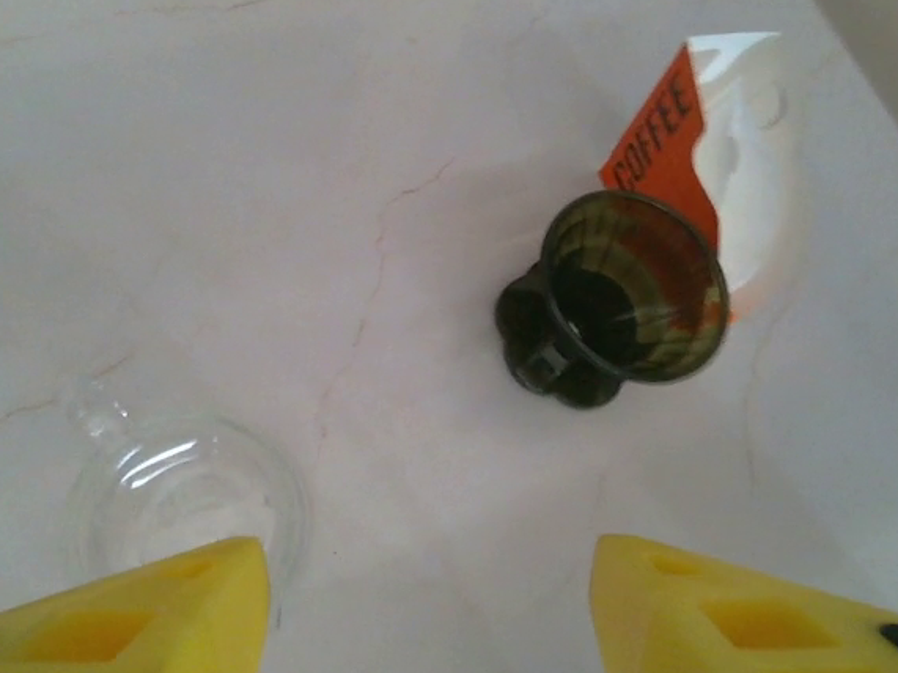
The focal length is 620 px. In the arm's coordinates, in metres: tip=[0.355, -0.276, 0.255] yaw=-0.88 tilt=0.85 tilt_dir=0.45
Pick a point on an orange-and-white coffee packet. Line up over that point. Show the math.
Orange-and-white coffee packet: pixel (717, 165)
Spot straight below the gripper: (307, 575)
Gap right in the image ≈ 0.198 m
Gap up in the image ≈ 0.200 m
Image right, in the arm's axes = (cos(yaw), sin(yaw)) = (cos(-0.88), sin(-0.88)) = (0.637, -0.771)
Image up, in the arm's axes = (-sin(yaw), cos(yaw)) = (0.771, 0.637)
Move = gap right × image right + gap up × image up = 0.198 × (0.637, -0.771) + 0.200 × (0.771, 0.637) = (0.280, -0.025) m
New position = tip + move = (0.355, -0.276) + (0.280, -0.025) = (0.635, -0.301) m
Length of the move = √(0.280² + (-0.025)²) = 0.281 m
Lined up already (within 0.02 m)? 0.281 ≥ 0.02, so no
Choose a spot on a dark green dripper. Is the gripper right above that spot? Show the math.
Dark green dripper: pixel (621, 299)
Spot straight below the gripper: (307, 575)
Gap right in the image ≈ 0.173 m
Gap up in the image ≈ 0.149 m
Image right, in the arm's axes = (cos(yaw), sin(yaw)) = (cos(-0.88), sin(-0.88)) = (0.637, -0.771)
Image up, in the arm's axes = (-sin(yaw), cos(yaw)) = (0.771, 0.637)
Move = gap right × image right + gap up × image up = 0.173 × (0.637, -0.771) + 0.149 × (0.771, 0.637) = (0.225, -0.038) m
New position = tip + move = (0.355, -0.276) + (0.225, -0.038) = (0.580, -0.314) m
Length of the move = √(0.225² + (-0.038)²) = 0.228 m
Lined up (within 0.02 m)? 0.228 ≥ 0.02, so no
